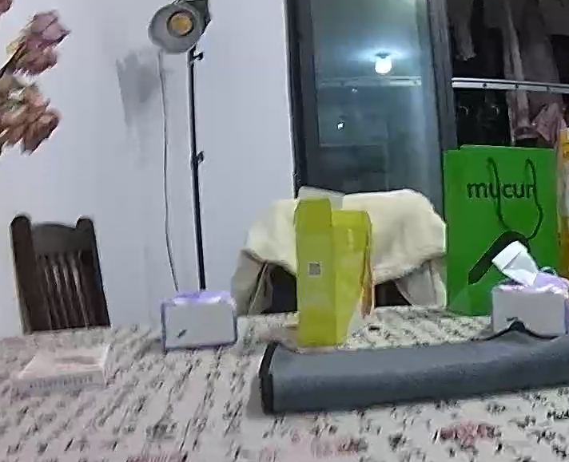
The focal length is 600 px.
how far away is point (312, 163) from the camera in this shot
about 250 centimetres
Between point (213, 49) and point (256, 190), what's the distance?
about 62 centimetres
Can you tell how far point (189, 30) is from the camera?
about 204 centimetres
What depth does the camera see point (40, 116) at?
about 68 centimetres
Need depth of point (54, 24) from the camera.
about 74 centimetres
